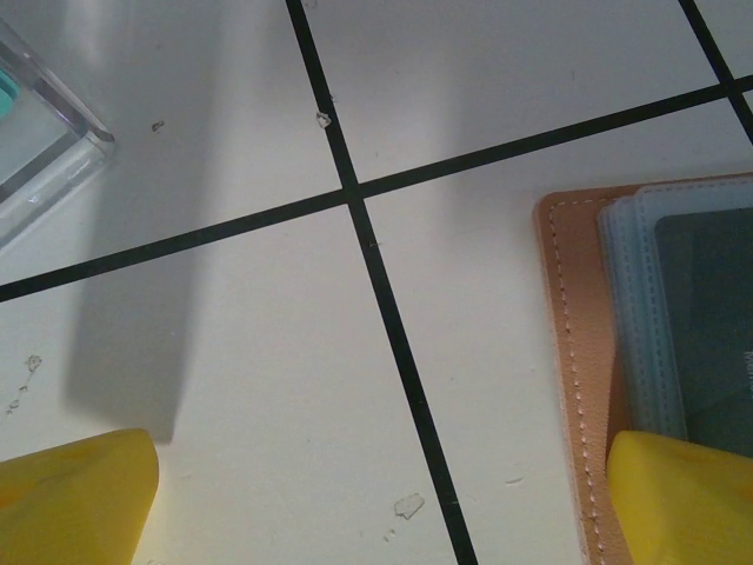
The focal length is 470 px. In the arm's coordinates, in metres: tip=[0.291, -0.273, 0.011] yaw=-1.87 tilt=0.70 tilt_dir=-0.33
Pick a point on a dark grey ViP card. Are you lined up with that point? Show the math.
Dark grey ViP card: pixel (704, 247)
Where the gripper would land if it went straight down: (380, 451)
Gap right in the picture ≈ 0.068 m
Gap up in the picture ≈ 0.042 m
Picture right, in the arm's axes = (cos(yaw), sin(yaw)) = (cos(-1.87), sin(-1.87)) = (-0.295, -0.956)
Picture up, in the arm's axes = (-sin(yaw), cos(yaw)) = (0.956, -0.295)
Move = gap right × picture right + gap up × picture up = 0.068 × (-0.295, -0.956) + 0.042 × (0.956, -0.295) = (0.020, -0.077) m
New position = tip + move = (0.291, -0.273) + (0.020, -0.077) = (0.311, -0.350) m
Distance to move = √(0.020² + (-0.077)²) = 0.080 m
Lined up (within 0.02 m)? 0.080 ≥ 0.02, so no
